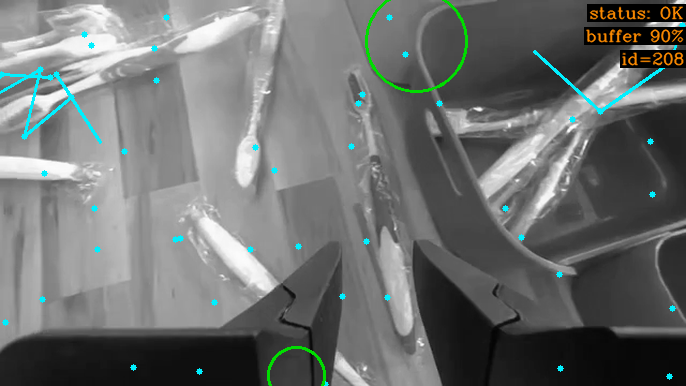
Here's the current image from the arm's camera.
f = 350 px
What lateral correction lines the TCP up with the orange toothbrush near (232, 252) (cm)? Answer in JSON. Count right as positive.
{"right_cm": -8}
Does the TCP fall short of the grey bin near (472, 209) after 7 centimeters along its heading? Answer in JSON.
{"answer": false}
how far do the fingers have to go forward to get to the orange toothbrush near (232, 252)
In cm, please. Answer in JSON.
{"answer_cm": 7}
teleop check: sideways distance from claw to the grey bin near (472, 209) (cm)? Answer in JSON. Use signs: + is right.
{"right_cm": 4}
